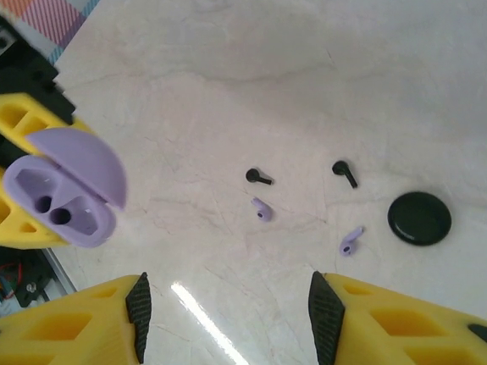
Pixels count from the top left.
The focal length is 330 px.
> If the arm swaps the places of the lid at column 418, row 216 and the lavender earbud at column 264, row 213, which way does the lavender earbud at column 264, row 213 travel in the image, left or right?
right
> Which sideways nudge to the lavender earbud at column 264, row 213 is the risky one with the lid nearby, left or right from the camera's view?
right
